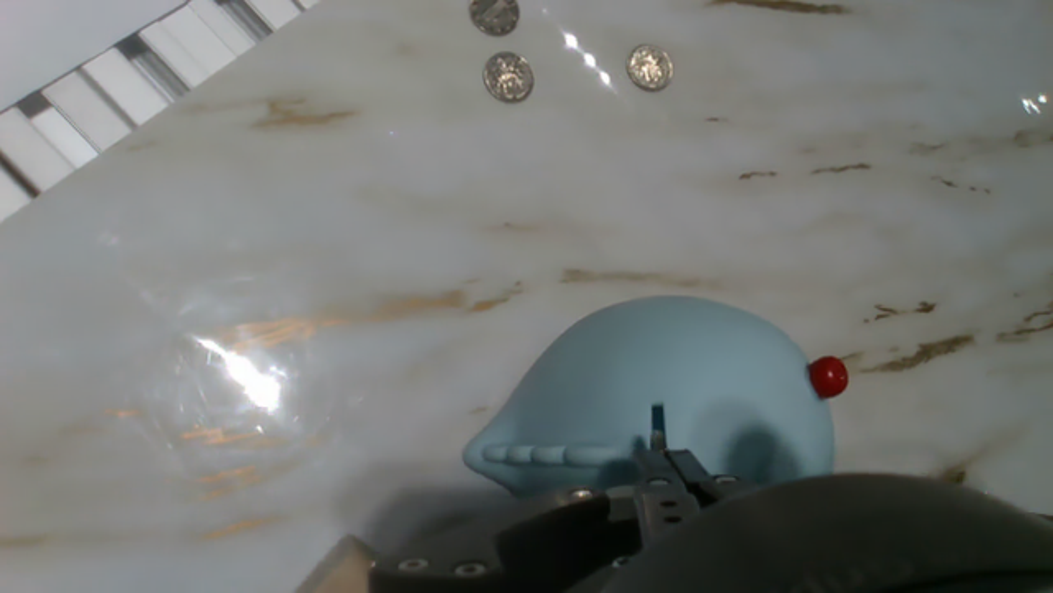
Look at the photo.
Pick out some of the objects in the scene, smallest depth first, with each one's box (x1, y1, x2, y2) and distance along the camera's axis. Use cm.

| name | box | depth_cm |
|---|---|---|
| light blue silicone object | [464, 296, 834, 496] | 24.5 |
| red ball | [809, 356, 849, 400] | 25.1 |
| silver coin | [484, 51, 535, 102] | 36.0 |
| silver coin | [627, 44, 673, 91] | 38.3 |

